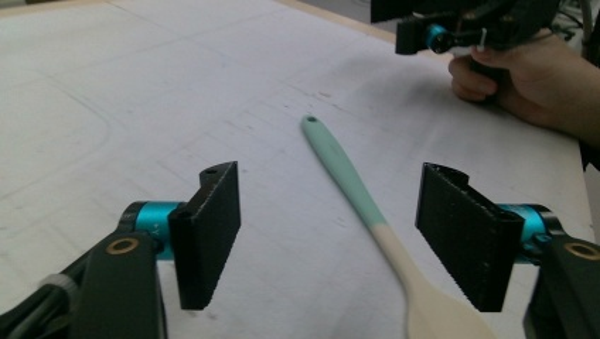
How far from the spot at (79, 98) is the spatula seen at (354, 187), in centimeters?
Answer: About 20.3 centimetres
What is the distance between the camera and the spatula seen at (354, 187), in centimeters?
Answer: About 18.5 centimetres
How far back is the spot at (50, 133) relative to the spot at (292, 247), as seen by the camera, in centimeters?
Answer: About 3.3 centimetres
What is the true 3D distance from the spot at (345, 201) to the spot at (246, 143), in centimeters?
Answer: About 7.7 centimetres
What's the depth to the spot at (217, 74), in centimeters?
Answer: About 27.2 centimetres
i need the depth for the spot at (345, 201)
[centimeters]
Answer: About 18.3 centimetres
